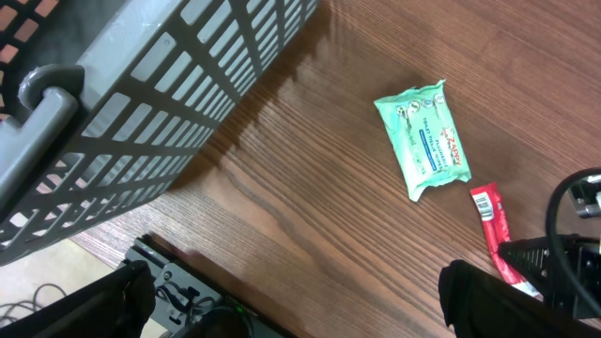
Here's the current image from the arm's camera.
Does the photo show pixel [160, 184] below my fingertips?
No.
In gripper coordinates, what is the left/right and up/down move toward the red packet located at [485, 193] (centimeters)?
Right by 21.8 cm, then down by 11.2 cm.
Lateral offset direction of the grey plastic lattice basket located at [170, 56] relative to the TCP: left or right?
Left.
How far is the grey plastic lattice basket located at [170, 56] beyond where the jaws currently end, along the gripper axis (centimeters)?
Approx. 9.2 cm.
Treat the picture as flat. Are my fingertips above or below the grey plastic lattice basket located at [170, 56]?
Below.
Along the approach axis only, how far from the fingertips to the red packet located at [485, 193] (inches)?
Approx. 9.4 in.
